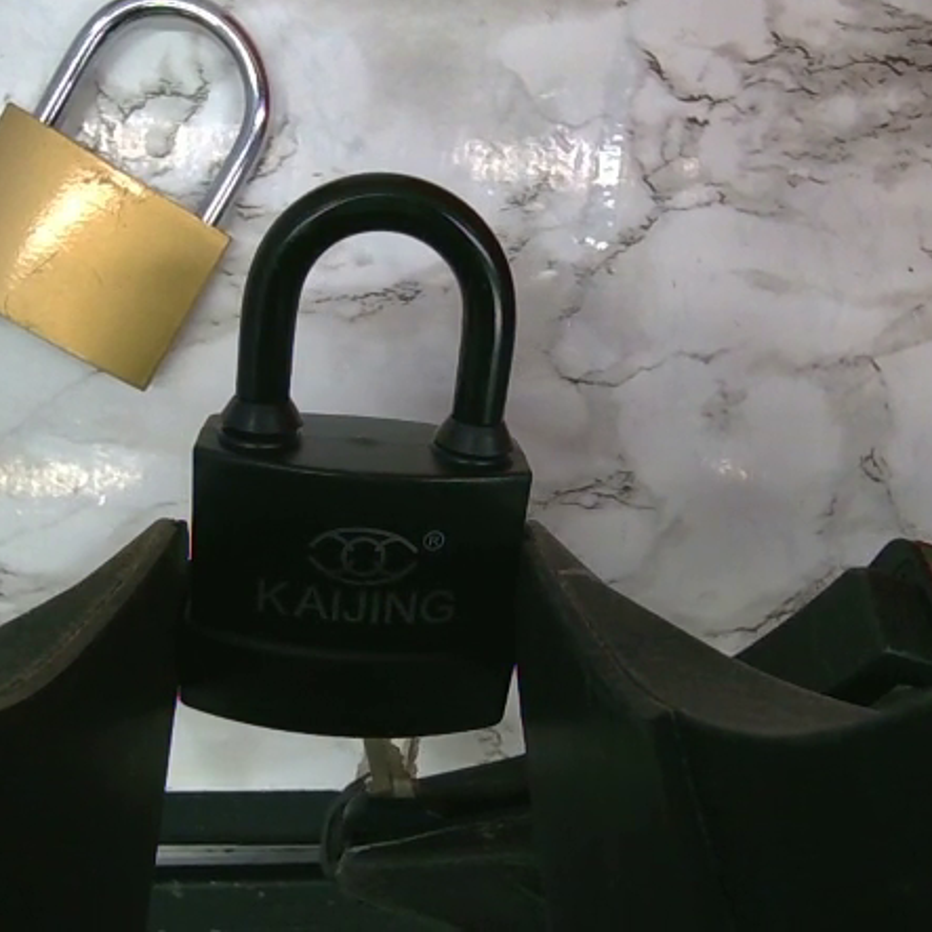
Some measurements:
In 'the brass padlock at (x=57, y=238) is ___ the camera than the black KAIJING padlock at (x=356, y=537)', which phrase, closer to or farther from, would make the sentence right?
farther from
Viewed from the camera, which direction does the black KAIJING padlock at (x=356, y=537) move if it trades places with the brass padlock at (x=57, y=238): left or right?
left
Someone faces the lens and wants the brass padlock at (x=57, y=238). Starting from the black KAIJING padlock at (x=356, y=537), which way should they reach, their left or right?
right
